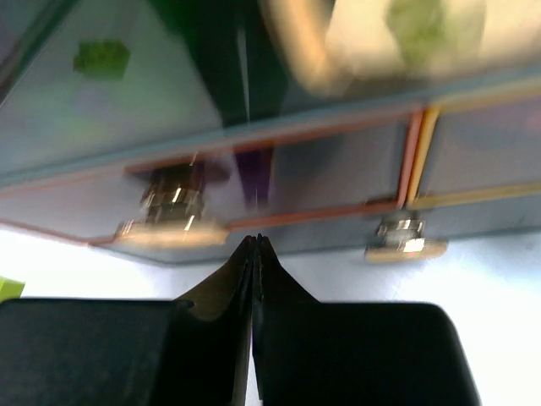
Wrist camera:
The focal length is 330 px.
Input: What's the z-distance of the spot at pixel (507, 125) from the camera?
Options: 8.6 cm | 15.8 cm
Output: 8.6 cm
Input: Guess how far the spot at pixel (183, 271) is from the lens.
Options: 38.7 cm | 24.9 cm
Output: 24.9 cm
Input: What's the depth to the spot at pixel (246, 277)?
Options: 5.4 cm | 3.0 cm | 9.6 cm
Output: 9.6 cm
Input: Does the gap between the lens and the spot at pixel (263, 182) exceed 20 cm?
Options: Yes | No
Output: No
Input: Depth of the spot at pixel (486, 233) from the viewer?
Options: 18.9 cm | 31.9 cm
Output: 18.9 cm
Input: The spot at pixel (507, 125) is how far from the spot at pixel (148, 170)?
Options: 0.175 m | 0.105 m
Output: 0.105 m
